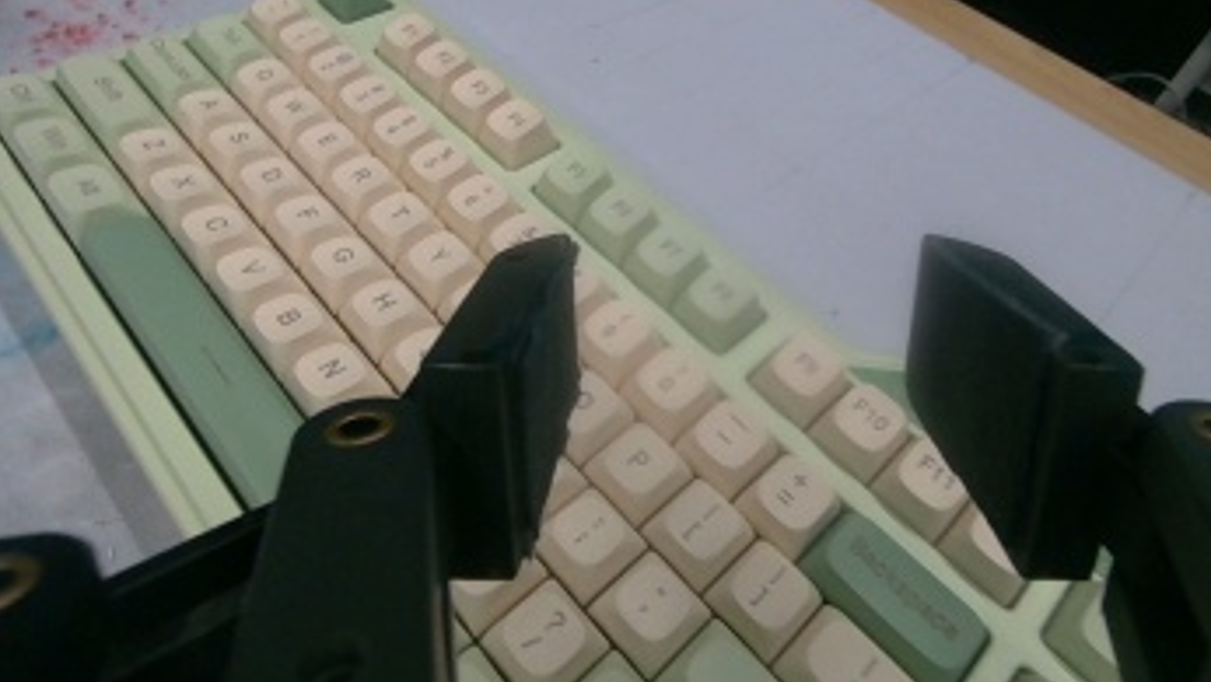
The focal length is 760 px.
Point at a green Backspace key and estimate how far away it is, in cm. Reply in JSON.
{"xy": [897, 599], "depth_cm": 15.2}
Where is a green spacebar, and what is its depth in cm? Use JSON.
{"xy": [162, 327], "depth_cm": 17.2}
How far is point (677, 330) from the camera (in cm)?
19.5
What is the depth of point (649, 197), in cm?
21.7
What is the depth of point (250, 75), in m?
0.232
